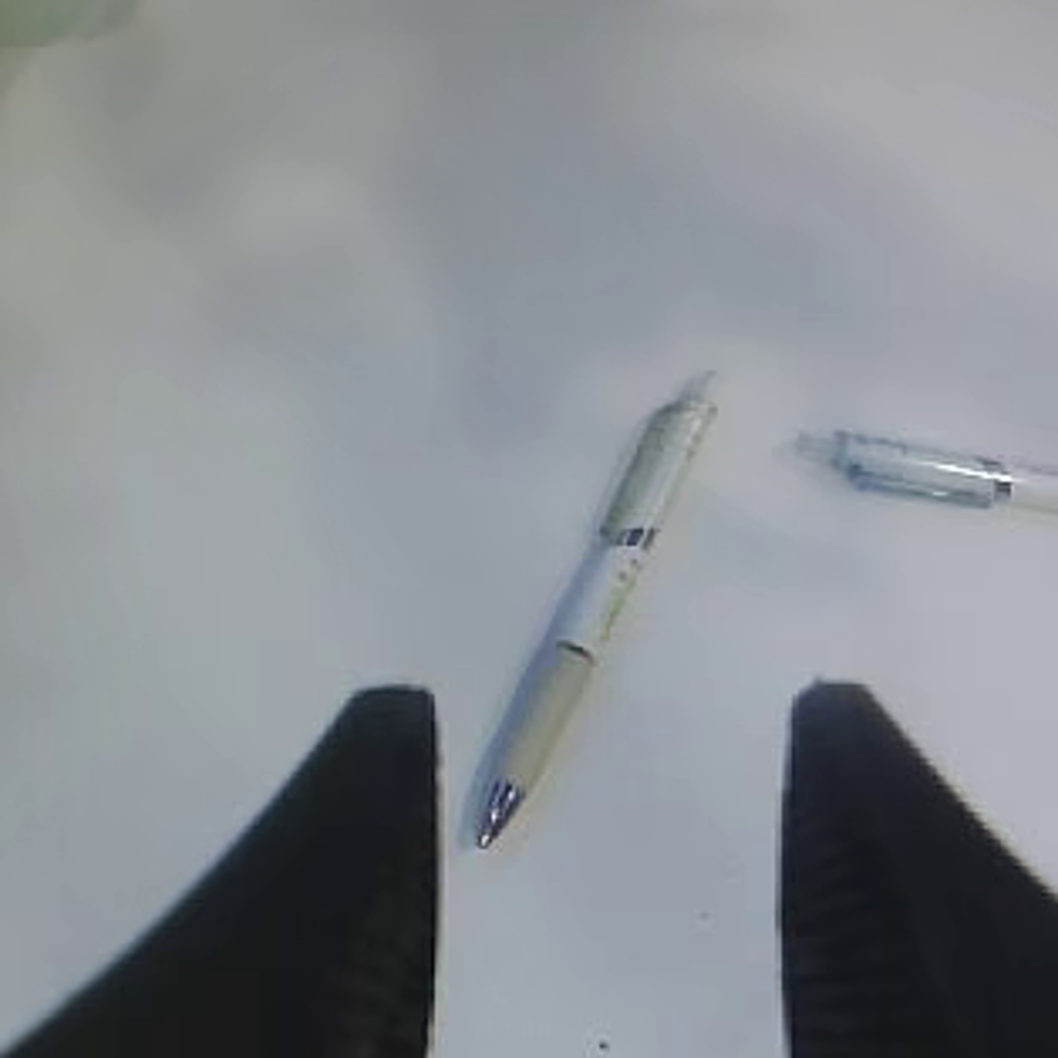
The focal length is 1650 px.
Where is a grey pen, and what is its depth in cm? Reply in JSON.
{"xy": [557, 685], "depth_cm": 42.8}
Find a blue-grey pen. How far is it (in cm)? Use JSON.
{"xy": [870, 459], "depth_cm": 48.2}
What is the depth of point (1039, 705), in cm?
46.9
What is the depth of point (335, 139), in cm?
48.8
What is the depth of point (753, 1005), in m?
0.418
